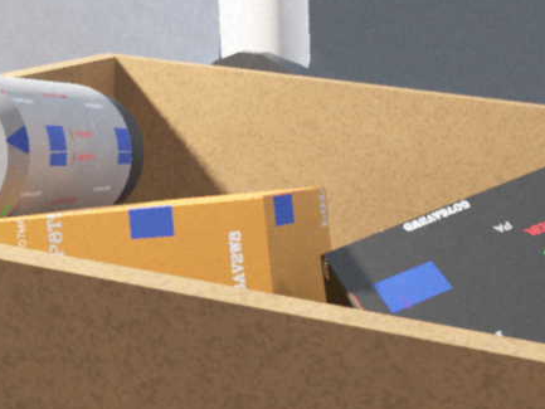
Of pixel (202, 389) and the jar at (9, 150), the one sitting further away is the jar at (9, 150).
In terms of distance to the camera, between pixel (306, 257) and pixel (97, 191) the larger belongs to pixel (97, 191).
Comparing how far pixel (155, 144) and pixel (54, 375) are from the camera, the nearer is pixel (54, 375).
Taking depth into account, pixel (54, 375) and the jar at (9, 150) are 5.4 inches apart.
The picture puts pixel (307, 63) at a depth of 30.7 inches.
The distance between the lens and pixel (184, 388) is 11.1 inches.
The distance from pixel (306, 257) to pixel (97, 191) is 4.8 inches.
